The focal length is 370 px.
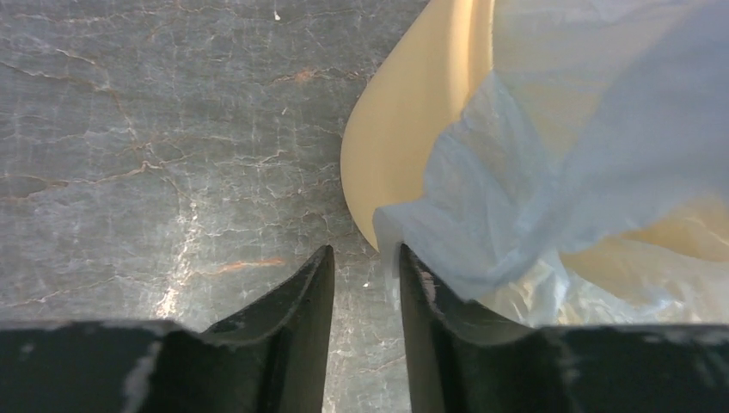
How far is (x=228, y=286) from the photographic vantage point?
31.1 centimetres

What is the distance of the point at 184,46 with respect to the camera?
30.6 centimetres

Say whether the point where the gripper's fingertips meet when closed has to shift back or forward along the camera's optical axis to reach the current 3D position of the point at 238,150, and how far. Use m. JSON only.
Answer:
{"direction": "forward", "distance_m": 0.167}

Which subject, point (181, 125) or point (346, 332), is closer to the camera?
point (181, 125)

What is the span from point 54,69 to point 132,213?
4.77 inches

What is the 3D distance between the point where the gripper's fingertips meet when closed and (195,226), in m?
0.211

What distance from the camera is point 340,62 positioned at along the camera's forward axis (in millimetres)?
347

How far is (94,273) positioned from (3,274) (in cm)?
5.5

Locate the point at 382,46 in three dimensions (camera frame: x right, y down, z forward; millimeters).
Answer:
(11, -158, 361)

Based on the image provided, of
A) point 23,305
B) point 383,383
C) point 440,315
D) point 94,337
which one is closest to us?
point 94,337

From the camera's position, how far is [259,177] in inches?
12.65

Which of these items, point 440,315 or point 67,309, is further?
point 67,309

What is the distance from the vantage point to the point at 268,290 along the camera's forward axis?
322mm

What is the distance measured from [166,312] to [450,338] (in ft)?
0.983

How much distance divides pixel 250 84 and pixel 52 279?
213 millimetres

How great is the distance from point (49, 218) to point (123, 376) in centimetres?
32.8

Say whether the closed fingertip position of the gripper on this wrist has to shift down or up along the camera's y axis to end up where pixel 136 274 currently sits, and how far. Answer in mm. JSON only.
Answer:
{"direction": "down", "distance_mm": 33}

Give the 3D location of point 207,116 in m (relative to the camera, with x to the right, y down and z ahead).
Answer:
(-0.137, -0.077, 0.310)

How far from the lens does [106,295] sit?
0.284 metres

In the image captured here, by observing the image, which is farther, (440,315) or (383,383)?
(383,383)

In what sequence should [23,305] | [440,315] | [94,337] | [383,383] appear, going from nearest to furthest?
[94,337], [440,315], [23,305], [383,383]

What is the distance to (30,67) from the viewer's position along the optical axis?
10.75 inches

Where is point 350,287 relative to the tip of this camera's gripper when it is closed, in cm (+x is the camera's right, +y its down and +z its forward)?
(-1.7, 5.5, 19.4)

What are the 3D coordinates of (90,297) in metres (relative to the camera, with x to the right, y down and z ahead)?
(-0.213, 0.068, 0.280)

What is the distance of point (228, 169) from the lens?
0.314 m

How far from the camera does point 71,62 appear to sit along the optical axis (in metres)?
0.281

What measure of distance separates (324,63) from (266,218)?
15.2 cm
